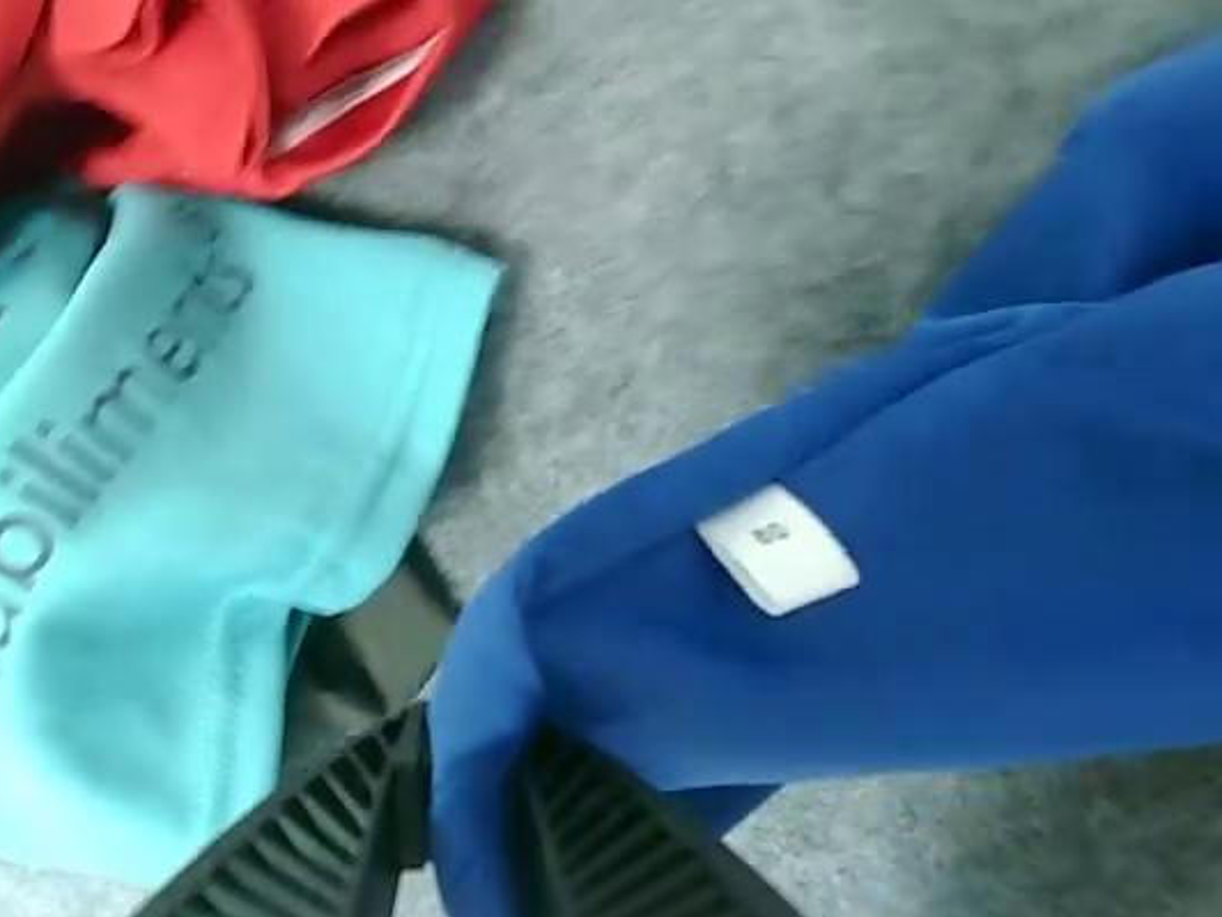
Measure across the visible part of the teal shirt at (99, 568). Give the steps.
Actual span ~ 16.3 cm
Edges: (42, 868), (171, 193)
Span in pixels = sqrt((171 - 42)**2 + (868 - 193)**2) = 687 px
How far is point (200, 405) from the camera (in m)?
0.23
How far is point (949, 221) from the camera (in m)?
0.23
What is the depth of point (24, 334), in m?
0.22
